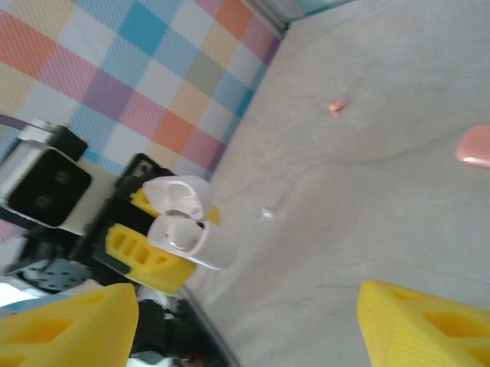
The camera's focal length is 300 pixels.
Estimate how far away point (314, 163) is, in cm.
51.9
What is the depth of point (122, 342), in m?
0.084
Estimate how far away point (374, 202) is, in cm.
40.5
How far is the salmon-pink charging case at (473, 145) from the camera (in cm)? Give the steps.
Actual size ≈ 4.2 cm
Edges: (473, 127), (473, 164)
Size in pixels = 164 − 127 = 37 px
Distance = focal length × actual size / size in pixels = 300 × 4.2 / 37 = 34.1 cm
